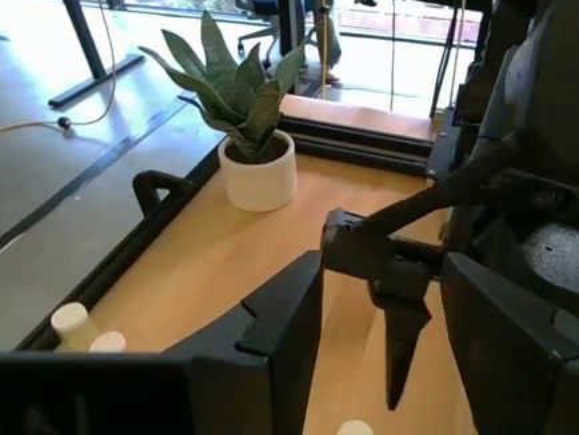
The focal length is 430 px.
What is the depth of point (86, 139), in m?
2.393
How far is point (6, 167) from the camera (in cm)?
218.5
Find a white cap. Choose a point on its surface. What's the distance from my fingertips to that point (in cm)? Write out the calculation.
Where the fingertips would meet: at (385, 274), depth ≈ 11.0 cm
White cap: at (111, 336), depth ≈ 36.6 cm
Forward = object depth - fingertip depth = 36.6 - 11.0 = 25.6 cm
Right of the fingertips ≈ -21.0 cm
Down from the fingertips ≈ 9.9 cm
Distance = sqrt(forward^2 + right^2 + down^2) = sqrt(25.6^2 + (-21.0)^2 + 9.9^2) = 34.6 cm
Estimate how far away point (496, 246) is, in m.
0.192
